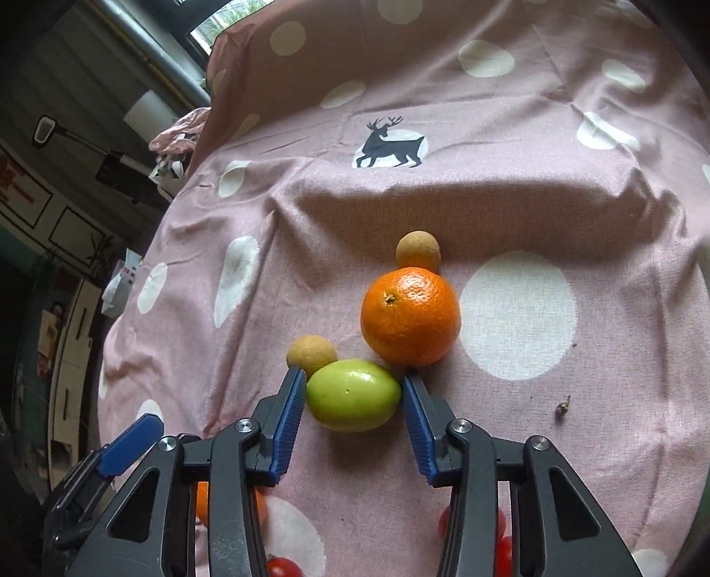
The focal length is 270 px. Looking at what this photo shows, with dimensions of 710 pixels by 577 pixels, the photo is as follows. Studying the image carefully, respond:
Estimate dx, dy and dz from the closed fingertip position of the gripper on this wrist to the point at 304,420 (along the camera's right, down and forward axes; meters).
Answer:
(-0.029, 0.029, 0.014)

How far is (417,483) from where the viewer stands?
0.352ft

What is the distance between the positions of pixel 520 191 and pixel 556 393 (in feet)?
0.340

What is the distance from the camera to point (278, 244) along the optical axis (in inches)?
7.09

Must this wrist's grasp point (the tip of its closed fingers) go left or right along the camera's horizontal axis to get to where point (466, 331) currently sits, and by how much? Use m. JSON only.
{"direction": "right", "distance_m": 0.056}

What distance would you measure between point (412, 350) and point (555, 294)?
0.086 m

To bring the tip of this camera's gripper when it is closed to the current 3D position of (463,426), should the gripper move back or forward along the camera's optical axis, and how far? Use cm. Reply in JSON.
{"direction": "back", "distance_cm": 5.4}

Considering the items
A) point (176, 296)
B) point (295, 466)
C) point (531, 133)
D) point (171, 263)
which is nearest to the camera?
point (295, 466)

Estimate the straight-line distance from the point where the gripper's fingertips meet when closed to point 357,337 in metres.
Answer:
0.029

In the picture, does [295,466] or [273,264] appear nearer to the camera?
[295,466]

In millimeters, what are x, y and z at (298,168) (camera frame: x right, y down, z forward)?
(-45, -111, 202)

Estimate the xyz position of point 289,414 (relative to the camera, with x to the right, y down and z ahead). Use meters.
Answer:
(-0.023, 0.039, 0.089)

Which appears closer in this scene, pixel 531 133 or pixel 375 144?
pixel 531 133

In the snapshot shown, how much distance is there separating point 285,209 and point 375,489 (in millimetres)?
176

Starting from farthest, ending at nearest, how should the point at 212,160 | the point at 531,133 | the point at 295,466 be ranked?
the point at 212,160 → the point at 531,133 → the point at 295,466

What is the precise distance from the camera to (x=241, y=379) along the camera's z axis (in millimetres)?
153

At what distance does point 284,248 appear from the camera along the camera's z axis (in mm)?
179

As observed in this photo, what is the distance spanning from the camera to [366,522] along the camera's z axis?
10.6cm

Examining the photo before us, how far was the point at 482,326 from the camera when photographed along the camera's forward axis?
0.417 ft

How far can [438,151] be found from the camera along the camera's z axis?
0.184m

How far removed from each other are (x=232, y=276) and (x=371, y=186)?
0.377 feet

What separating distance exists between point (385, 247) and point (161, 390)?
234 millimetres

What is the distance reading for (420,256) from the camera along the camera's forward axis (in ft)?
0.432

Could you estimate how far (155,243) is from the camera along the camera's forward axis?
1.059 feet

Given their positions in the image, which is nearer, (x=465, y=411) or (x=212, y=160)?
(x=465, y=411)

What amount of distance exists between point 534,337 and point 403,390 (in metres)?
0.071

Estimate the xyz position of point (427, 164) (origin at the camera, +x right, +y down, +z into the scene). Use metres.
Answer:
(0.054, -0.103, 0.179)
